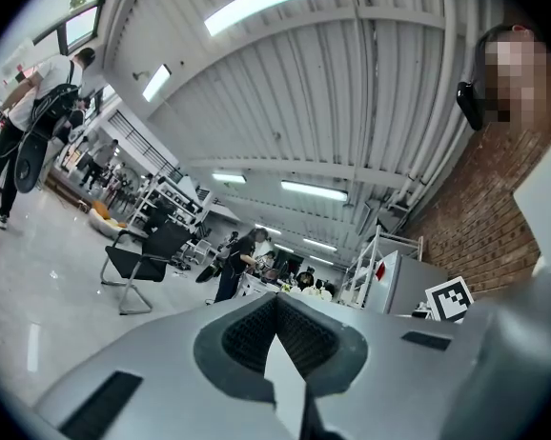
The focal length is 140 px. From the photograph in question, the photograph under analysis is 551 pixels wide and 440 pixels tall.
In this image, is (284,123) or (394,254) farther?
(284,123)

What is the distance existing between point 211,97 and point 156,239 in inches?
92.44

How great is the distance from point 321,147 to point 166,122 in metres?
3.780

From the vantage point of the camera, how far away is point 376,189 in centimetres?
223.1

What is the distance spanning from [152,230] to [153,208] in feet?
2.013

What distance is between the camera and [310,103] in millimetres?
1495

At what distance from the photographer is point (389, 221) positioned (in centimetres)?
221.3

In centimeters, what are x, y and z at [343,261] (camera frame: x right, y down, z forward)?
(248.4, 151.1, 487.1)

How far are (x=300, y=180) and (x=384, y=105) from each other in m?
2.067

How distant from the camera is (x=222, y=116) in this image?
2.206m

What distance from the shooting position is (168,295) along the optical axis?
164.2 cm

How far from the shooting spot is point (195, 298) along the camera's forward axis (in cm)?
209.3

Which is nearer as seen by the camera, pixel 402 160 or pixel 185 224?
pixel 402 160

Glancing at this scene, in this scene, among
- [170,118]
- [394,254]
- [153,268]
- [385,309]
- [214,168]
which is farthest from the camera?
[214,168]

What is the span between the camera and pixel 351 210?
3.123 meters

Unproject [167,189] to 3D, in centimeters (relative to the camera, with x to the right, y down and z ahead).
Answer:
(-308.5, -89.3, 350.6)

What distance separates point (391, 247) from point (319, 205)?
2149 millimetres

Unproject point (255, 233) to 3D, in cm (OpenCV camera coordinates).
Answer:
(-29.6, 21.0, 216.4)

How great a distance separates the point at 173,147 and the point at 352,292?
19.573 ft

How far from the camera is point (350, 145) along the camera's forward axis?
1.788m

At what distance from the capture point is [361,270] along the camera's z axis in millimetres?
2024

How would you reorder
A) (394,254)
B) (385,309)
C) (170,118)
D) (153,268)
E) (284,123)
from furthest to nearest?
(170,118) > (284,123) > (153,268) > (394,254) > (385,309)
